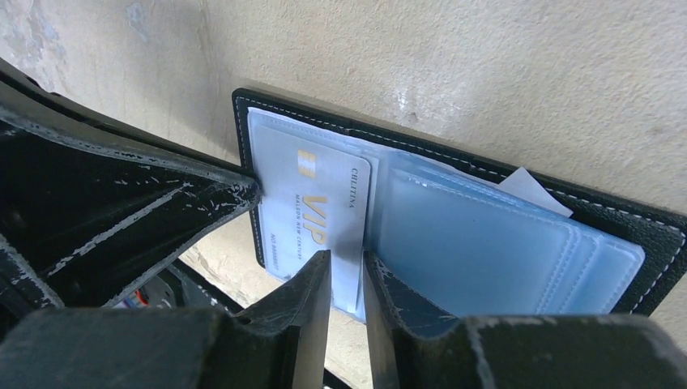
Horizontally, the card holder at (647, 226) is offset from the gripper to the right.
